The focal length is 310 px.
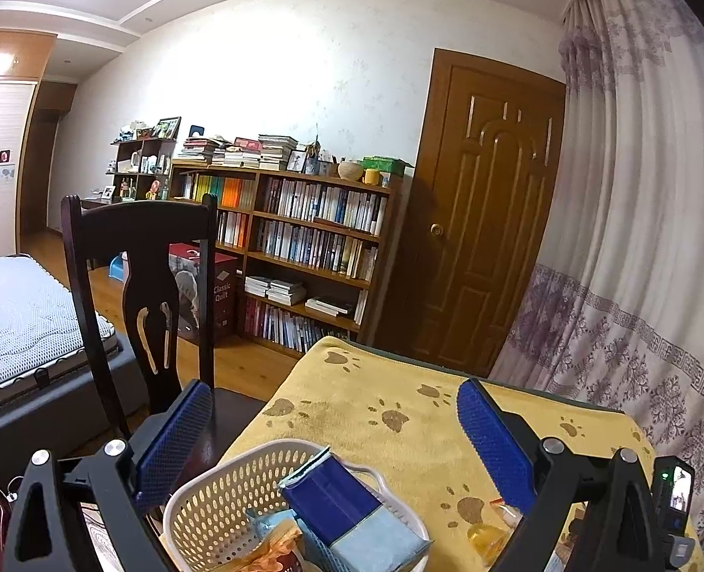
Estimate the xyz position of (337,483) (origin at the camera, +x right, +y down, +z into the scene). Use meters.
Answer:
(-0.010, 0.155, 0.206)

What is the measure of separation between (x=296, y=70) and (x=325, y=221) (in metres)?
1.174

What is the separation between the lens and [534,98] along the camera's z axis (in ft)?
4.512

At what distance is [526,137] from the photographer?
146.0 centimetres

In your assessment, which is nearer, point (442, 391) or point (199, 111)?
point (442, 391)

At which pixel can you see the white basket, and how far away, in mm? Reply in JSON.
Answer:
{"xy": [215, 498], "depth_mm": 176}

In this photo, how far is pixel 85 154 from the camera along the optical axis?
2.635 meters

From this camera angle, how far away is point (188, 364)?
5.056 ft

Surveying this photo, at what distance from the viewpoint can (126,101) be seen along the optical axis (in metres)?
2.291

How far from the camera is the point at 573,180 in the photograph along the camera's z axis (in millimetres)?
1156

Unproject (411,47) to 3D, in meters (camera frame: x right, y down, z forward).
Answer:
(0.415, -1.538, 1.523)

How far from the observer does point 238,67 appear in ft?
6.122

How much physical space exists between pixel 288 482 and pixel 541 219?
186.0 cm

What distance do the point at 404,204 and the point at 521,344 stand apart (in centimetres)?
102.8

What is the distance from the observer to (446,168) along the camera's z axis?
163.9cm

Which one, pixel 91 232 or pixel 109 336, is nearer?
pixel 91 232

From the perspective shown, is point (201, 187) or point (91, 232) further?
point (201, 187)

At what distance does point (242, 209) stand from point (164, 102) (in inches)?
65.75
